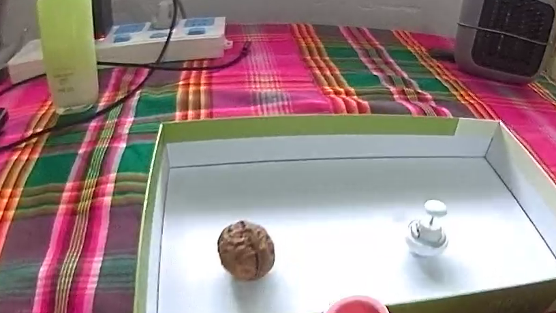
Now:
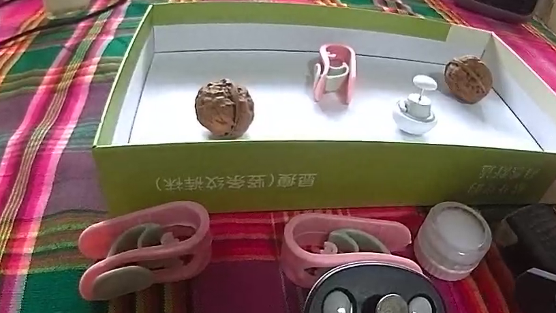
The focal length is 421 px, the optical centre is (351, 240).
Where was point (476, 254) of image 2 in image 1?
out of view
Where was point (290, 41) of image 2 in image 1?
[301, 151]
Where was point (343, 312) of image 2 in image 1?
out of view
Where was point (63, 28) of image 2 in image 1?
[74, 128]
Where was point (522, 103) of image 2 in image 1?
[529, 198]
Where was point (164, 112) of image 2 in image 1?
[187, 246]
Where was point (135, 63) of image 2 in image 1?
[154, 197]
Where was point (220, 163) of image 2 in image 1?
out of view
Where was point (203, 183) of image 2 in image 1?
out of view
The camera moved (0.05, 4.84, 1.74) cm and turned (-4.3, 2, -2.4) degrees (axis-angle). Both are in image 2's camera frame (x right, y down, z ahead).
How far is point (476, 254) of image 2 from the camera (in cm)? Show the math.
In image 1: out of view, so can't triangulate
Estimated depth ≈ 15.3 cm
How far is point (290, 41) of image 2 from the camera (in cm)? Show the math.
In image 1: (301, 151)
Lens distortion: too large to triangulate
Estimated depth ≈ 24.8 cm
